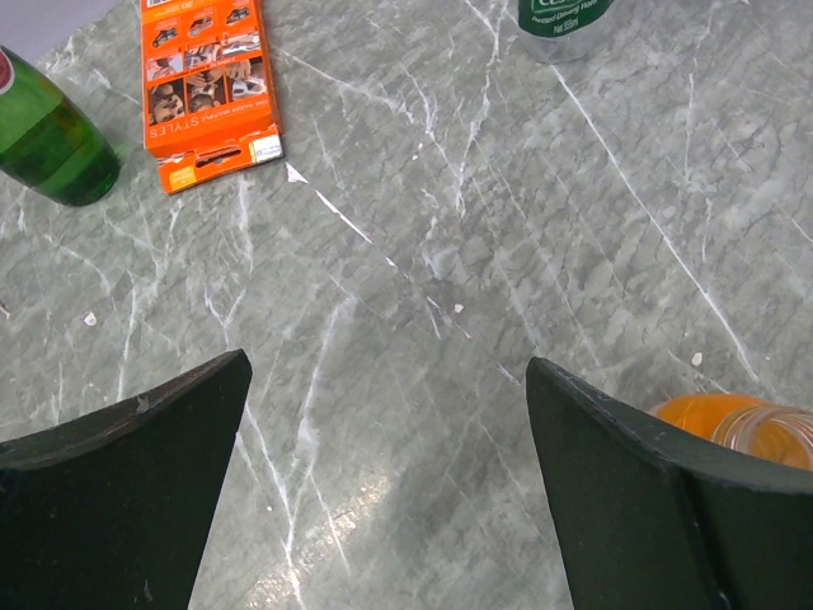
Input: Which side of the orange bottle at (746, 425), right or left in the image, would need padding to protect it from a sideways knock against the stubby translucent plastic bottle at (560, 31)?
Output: left
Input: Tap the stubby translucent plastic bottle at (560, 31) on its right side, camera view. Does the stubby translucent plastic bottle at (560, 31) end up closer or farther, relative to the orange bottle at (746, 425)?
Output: farther
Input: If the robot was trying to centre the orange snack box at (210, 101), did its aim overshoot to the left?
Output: no
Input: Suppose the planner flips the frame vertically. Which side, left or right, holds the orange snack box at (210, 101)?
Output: left
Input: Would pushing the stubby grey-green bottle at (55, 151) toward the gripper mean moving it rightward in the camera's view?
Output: yes
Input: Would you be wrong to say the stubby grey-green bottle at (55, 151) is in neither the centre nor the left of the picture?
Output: yes
